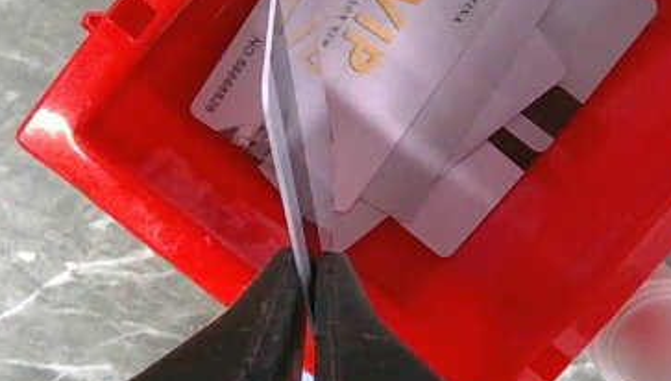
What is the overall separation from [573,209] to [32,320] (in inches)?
6.39

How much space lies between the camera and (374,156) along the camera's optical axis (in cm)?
22.9

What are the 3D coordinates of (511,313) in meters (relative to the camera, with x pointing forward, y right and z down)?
(0.193, 0.042, 0.029)

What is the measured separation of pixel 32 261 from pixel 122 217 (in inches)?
3.75

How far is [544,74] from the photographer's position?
22.6 cm

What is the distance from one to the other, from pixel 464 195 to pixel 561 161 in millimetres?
29

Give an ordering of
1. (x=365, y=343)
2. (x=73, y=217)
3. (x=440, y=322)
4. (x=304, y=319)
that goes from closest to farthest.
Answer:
1. (x=365, y=343)
2. (x=304, y=319)
3. (x=440, y=322)
4. (x=73, y=217)

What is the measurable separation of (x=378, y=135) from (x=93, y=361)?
0.113 metres

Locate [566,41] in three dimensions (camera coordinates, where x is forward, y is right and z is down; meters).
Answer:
(0.225, 0.065, -0.042)

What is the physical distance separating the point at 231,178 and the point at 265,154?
0.96 inches

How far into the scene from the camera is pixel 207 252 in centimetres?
16.4

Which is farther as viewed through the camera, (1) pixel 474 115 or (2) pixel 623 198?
(1) pixel 474 115

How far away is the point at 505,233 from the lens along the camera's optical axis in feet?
0.736

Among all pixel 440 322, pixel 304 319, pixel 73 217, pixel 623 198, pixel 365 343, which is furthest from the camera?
pixel 73 217

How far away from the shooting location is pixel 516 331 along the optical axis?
185 millimetres

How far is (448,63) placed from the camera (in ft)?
0.732

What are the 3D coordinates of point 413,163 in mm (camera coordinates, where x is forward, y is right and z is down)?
(230, 22, -8)

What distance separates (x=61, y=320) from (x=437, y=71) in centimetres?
13.6

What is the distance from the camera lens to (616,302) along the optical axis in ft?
0.559

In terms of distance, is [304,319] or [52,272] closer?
[304,319]

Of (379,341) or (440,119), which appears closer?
(379,341)

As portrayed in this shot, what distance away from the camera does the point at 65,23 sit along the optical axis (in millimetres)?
227

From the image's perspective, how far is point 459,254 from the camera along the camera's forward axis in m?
0.237
